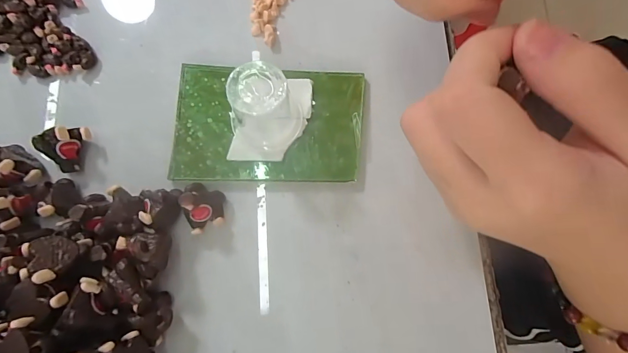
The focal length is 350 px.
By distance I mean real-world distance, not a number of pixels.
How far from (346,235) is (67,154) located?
15.3 centimetres

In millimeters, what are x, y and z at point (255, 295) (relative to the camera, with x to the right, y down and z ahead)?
(-30, 62, 180)

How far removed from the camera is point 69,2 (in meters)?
0.212

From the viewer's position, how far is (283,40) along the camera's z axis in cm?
21.0

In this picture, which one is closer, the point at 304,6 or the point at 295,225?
the point at 295,225

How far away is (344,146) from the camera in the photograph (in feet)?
0.624

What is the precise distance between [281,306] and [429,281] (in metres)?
0.078

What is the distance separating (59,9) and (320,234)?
20.9 cm

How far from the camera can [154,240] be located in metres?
0.164

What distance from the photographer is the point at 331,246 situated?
0.600 ft

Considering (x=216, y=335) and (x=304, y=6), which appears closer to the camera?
(x=216, y=335)

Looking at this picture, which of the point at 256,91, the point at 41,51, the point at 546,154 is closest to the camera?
the point at 546,154

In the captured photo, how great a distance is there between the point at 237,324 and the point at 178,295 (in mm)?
34

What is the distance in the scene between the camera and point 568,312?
187 mm

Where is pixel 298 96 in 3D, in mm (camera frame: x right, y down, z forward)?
(-9, -45, 195)

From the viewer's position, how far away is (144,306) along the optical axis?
158mm

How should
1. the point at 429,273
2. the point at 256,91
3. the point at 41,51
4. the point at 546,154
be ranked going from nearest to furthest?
the point at 546,154 → the point at 256,91 → the point at 429,273 → the point at 41,51

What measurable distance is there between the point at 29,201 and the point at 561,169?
233 millimetres

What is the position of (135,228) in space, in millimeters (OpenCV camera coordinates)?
(-86, 25, 169)

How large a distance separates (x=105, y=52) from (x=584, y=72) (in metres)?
0.235

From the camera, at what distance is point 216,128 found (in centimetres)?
19.2

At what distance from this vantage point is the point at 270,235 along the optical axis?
184 mm

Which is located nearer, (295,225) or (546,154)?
(546,154)
